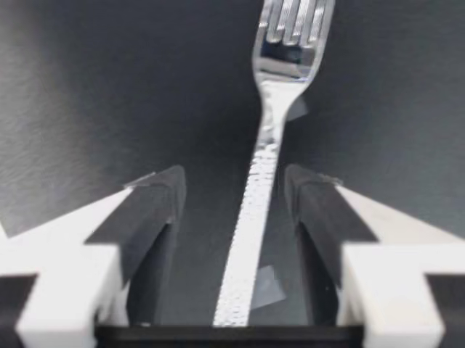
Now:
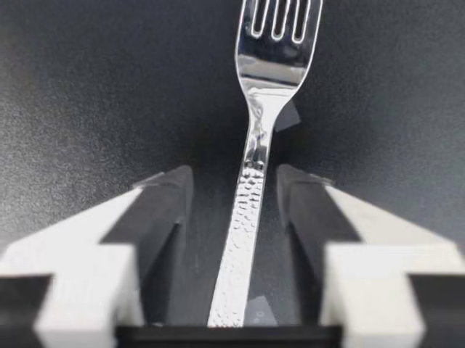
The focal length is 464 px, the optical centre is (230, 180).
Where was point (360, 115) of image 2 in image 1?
[363, 108]
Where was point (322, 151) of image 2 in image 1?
[327, 141]
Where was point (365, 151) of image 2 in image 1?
[367, 143]
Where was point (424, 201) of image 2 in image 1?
[423, 192]
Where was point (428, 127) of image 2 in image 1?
[427, 121]
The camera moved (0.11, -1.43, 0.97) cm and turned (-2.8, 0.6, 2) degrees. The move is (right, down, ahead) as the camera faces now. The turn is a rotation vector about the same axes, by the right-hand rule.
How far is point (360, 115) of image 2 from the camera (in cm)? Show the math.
Same point in image 1: (363, 108)
Lens distortion: small
Corrected for the turn = (363, 108) rotated by (2.8, -0.6, -2) degrees = (356, 80)
Disparity in y = 80 - 115 = -35 px
Pixels from centre = 80 - 180 = -100 px
Depth = (focal length × move down - pixels from centre × move ahead) / disparity = (464 × (-1.43) - (-100) × 0.97) / (-35) = (-663.52 - (-97)) / (-35) = -566.52 / (-35) = 16.2 cm
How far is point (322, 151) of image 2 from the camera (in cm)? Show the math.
Same point in image 1: (327, 141)
Lens distortion: small
Corrected for the turn = (327, 141) rotated by (2.8, -0.6, -2) degrees = (321, 115)
Disparity in y = 115 - 151 = -36 px
Pixels from centre = 115 - 180 = -65 px
Depth = (focal length × move down - pixels from centre × move ahead) / disparity = (464 × (-1.43) - (-65) × 0.97) / (-36) = (-663.52 - (-63.05)) / (-36) = -600.47 / (-36) = 16.7 cm
